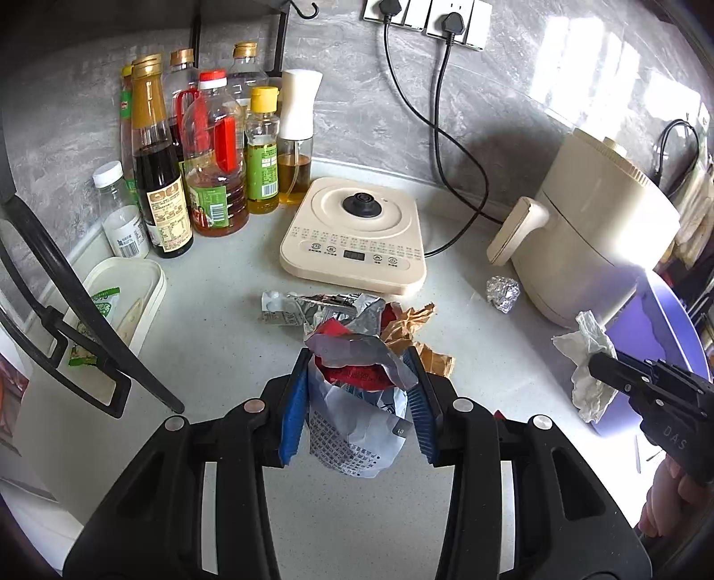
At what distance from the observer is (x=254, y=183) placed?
1.121 feet

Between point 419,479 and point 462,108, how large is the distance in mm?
473

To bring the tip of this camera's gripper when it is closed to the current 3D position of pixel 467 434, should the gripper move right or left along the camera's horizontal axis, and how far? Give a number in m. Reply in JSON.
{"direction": "right", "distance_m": 0.030}

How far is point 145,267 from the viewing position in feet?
0.829

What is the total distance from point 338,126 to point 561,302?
0.421 meters

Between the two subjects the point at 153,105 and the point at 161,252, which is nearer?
the point at 153,105

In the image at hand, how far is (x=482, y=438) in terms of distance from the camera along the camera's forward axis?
0.059m

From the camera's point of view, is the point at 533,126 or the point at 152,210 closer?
the point at 152,210

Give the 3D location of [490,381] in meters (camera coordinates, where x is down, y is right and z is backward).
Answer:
(0.101, 0.142, -0.255)

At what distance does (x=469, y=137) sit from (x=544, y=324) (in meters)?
0.310

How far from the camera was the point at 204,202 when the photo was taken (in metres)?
0.289

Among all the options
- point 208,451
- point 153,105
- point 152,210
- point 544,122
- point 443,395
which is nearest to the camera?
point 208,451

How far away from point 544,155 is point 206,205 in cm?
53.5

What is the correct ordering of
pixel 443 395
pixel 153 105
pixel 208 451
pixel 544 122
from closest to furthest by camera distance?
pixel 208 451
pixel 443 395
pixel 153 105
pixel 544 122

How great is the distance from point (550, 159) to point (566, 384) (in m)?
0.372

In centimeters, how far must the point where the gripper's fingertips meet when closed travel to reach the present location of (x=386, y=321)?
13.6

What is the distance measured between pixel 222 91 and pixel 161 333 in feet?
0.883

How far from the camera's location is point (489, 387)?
0.250m

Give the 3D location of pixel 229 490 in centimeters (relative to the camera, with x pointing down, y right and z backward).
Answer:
(4.4, -2.8, -4.2)

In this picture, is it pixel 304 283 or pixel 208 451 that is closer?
pixel 208 451

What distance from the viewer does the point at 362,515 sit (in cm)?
15.6

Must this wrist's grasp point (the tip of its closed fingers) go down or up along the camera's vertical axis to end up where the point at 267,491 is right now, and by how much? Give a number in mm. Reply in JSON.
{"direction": "down", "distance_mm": 121}

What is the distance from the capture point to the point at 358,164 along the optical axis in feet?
1.417

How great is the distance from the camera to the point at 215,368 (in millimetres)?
218

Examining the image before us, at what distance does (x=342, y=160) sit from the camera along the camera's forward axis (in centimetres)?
42.9

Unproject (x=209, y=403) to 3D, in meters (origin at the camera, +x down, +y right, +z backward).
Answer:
(0.100, -0.126, -0.195)

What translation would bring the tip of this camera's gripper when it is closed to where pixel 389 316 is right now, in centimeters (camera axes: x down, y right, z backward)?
(-0.5, 3.2, -13.5)
